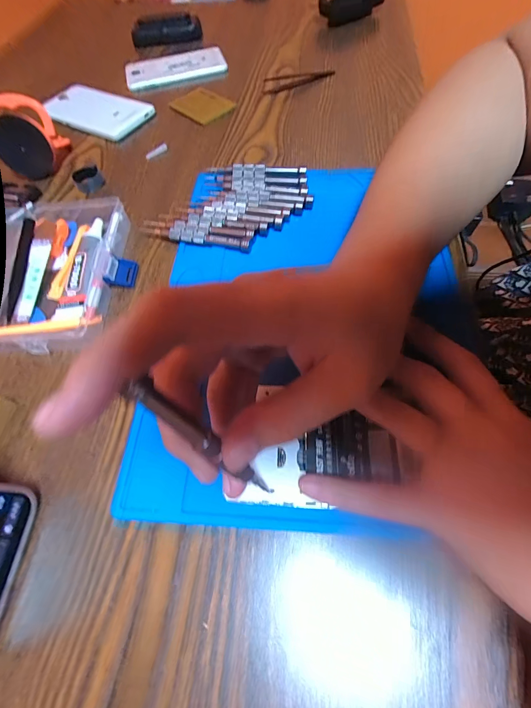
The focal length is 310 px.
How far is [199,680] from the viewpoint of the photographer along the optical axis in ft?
0.481

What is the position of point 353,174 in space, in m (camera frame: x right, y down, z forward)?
(0.088, -0.179, 0.311)

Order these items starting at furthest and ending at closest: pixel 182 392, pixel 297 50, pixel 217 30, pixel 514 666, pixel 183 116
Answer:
pixel 217 30
pixel 297 50
pixel 183 116
pixel 514 666
pixel 182 392

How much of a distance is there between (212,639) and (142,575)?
4.8 centimetres

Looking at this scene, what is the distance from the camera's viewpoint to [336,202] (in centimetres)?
29.7

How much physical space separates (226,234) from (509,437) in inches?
9.63

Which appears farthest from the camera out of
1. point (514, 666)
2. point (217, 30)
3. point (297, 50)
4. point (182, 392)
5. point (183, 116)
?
point (217, 30)

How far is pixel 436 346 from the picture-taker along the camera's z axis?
196 mm

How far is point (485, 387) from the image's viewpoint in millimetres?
172

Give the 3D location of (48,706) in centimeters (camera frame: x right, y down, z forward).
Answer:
(-10.2, 16.6, 14.6)

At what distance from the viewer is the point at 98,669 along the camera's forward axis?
0.151 metres

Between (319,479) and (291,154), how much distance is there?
33.8cm

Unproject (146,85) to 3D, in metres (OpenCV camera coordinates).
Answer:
(-0.168, -0.379, 0.438)

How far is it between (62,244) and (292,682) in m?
0.349

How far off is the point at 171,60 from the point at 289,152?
0.950 ft

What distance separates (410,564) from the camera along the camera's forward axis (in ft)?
0.531

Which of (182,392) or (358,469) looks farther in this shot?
(358,469)

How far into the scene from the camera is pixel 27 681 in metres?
0.151

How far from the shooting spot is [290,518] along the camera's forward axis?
17.3 cm

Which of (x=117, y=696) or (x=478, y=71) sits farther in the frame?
(x=478, y=71)

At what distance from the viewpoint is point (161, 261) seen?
27.9 centimetres

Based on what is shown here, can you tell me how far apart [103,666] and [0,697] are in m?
0.050
